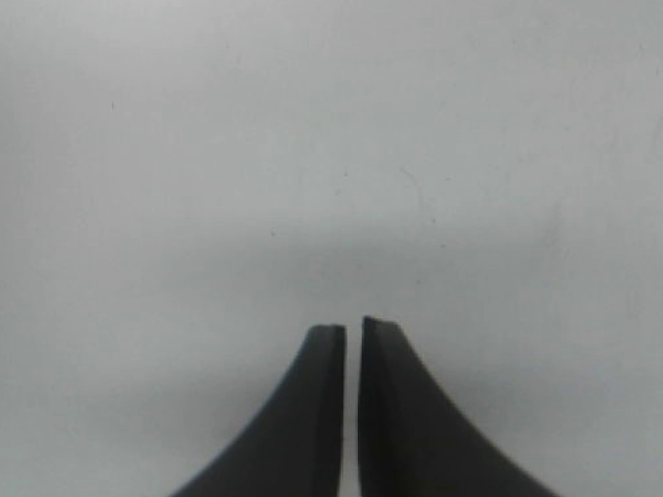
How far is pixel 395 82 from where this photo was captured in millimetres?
254

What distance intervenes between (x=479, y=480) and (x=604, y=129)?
0.232 m

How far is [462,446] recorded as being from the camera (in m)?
0.079

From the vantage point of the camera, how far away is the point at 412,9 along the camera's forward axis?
0.249 m

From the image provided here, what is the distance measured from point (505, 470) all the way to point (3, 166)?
226mm

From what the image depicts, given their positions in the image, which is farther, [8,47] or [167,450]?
[167,450]

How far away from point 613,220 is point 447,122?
8.5 centimetres

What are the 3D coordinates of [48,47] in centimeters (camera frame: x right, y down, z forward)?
(-10.2, -7.2, 23.7)

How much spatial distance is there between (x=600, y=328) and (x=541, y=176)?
7.3cm

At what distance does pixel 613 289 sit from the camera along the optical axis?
0.285 m

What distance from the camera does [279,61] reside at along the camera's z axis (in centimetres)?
24.7

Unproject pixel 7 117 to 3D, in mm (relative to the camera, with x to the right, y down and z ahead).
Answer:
(-117, -48, 241)

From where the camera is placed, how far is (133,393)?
269mm

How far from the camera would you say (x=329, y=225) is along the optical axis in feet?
0.863

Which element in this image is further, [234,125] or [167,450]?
[167,450]

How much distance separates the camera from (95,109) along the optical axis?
0.799 ft

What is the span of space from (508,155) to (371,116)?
5.9cm

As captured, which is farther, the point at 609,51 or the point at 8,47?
the point at 609,51

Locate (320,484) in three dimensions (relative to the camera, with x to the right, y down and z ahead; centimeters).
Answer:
(-0.1, 2.5, 7.2)

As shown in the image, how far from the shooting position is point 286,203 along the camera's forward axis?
259mm

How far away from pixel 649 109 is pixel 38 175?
243 mm
